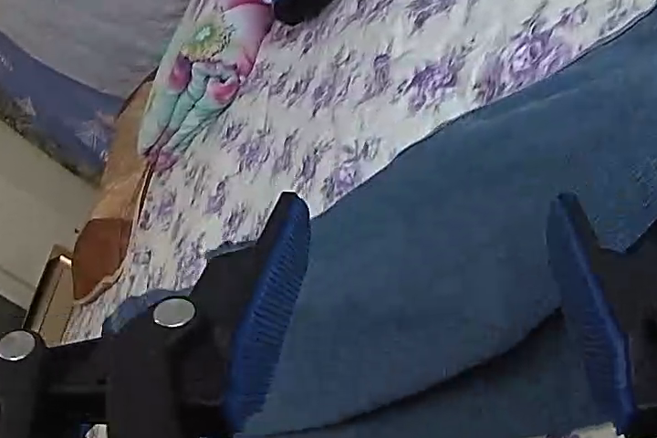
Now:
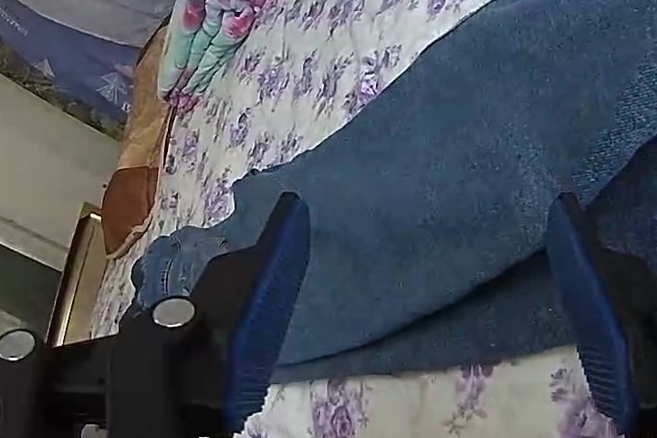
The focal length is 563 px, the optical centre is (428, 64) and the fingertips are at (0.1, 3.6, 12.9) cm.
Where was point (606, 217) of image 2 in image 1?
[557, 333]
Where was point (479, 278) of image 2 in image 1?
[441, 375]
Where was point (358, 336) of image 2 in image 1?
[322, 416]
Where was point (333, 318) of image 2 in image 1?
[300, 397]
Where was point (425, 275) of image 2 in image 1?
[391, 365]
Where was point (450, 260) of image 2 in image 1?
[415, 354]
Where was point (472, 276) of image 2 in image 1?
[435, 372]
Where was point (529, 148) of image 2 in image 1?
[496, 258]
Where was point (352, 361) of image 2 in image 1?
out of view
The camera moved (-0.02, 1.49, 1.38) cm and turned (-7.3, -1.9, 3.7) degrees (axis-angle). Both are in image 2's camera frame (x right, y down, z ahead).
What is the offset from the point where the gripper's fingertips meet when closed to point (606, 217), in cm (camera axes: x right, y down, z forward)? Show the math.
Match in image 1: (557, 333)
Lens distortion: too large to triangulate
Depth by eye ≈ 15.3 cm
Right of the camera ≈ 5.1 cm
Down from the camera ≈ 4.4 cm
Offset = (right, down, depth) - fingertips = (5.1, 4.4, 15.3) - (0.1, 3.6, 12.9) = (5.0, 0.8, 2.4) cm
Is that point where the fingertips would close? no
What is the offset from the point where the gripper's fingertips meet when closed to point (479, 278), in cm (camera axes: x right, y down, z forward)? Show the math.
Match in image 1: (441, 375)
Lens distortion: too large to triangulate
Depth by eye ≈ 18.2 cm
Right of the camera ≈ 1.7 cm
Down from the camera ≈ 7.3 cm
Offset = (right, down, depth) - fingertips = (1.7, 7.3, 18.2) - (0.1, 3.6, 12.9) = (1.6, 3.7, 5.3) cm
Is that point where the fingertips would close? no
